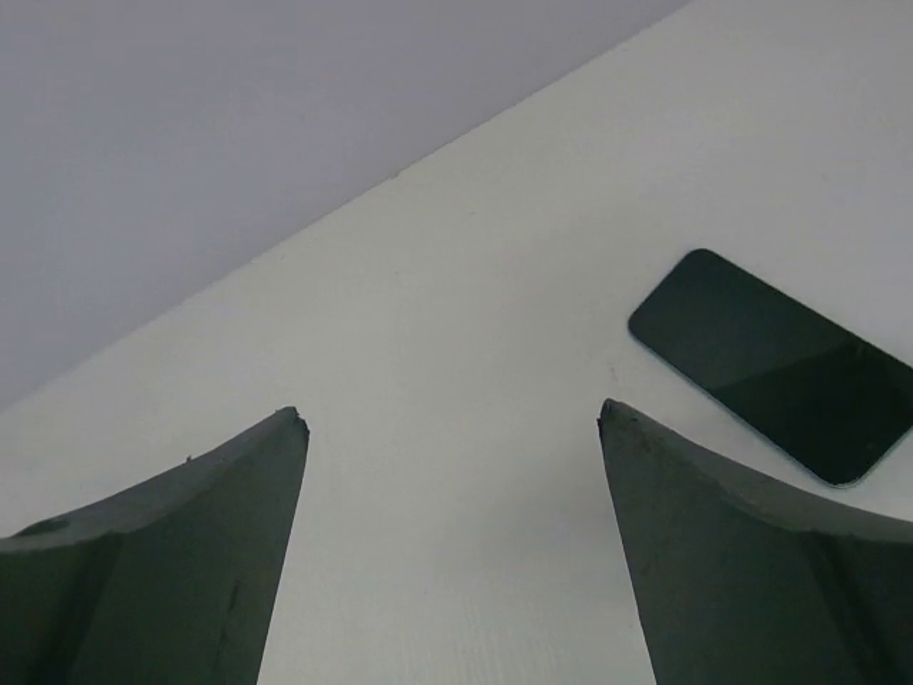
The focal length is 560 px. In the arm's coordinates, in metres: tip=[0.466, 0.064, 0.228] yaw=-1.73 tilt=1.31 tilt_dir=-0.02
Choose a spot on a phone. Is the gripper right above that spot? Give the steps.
Phone: at (822, 393)
Going straight down, the gripper lands at: (621, 504)
Gap right in the picture ≈ 0.111 m
Gap up in the picture ≈ 0.048 m
Picture right, in the arm's axes = (cos(yaw), sin(yaw)) = (cos(-1.73), sin(-1.73)) = (-0.159, -0.987)
Picture up, in the arm's axes = (-sin(yaw), cos(yaw)) = (0.987, -0.159)
Move = gap right × picture right + gap up × picture up = 0.111 × (-0.159, -0.987) + 0.048 × (0.987, -0.159) = (0.030, -0.117) m
Goal = tip + move = (0.466, 0.064) + (0.030, -0.117) = (0.496, -0.053) m
Length of the move = √(0.030² + (-0.117)²) = 0.121 m
Lined up (within 0.02 m)? 0.121 ≥ 0.02, so no
